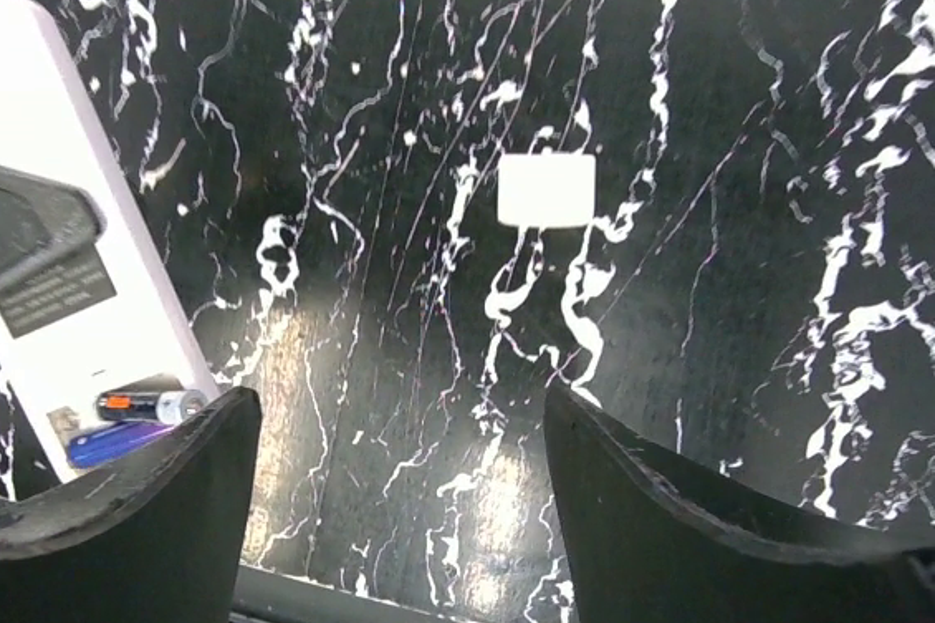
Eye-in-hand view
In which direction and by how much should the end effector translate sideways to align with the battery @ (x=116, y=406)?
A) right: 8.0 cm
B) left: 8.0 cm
B

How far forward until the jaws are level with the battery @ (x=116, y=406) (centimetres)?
1.7 cm

